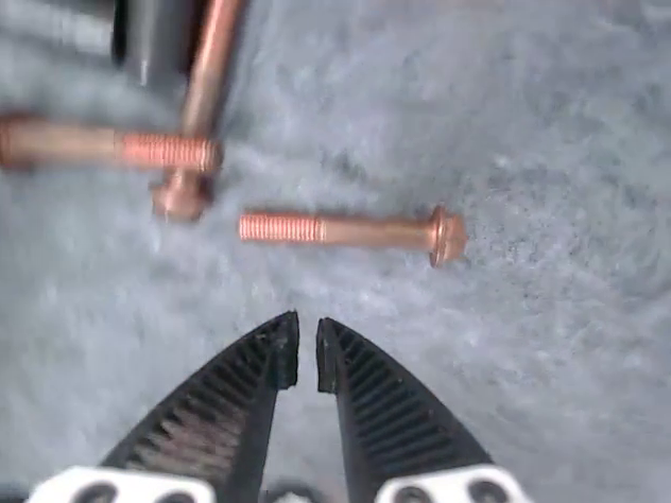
Which object lies further away from the lens, pixel 406,439 or pixel 178,207?
Pixel 178,207
So how far away from us is pixel 636,169 in this picture?
15.3 centimeters
Am I right that pixel 95,38 is closer to the camera than pixel 557,154, or not? Return a boolean.
True
